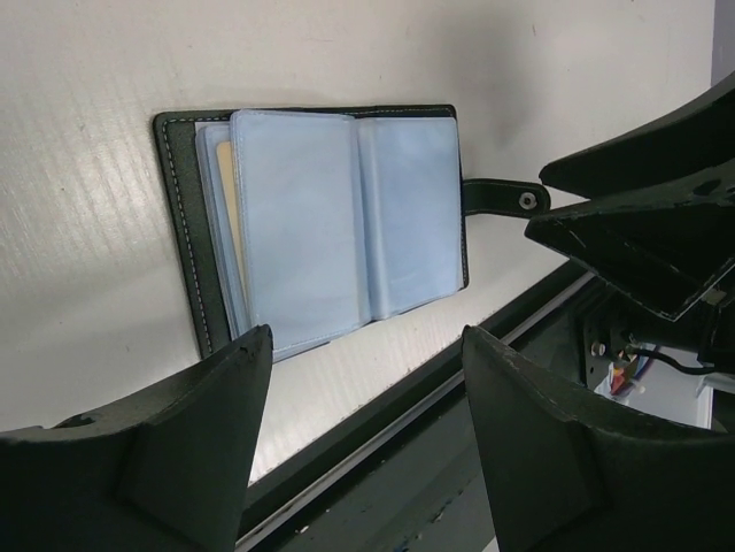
Checking alignment with the tan credit card: does the arm go left or right?
Answer: Left.
Should you shift left or right to be lined up with the card holder at 175,127?
Answer: Left.
How far forward must the end effector still travel before its fingertips draw even with the card holder at 175,127? No need to be exact.
Answer: Approximately 2 inches.
How far into the scene is the tan credit card, counting from the camera? No need to be exact.
Answer: Approximately 6 inches.
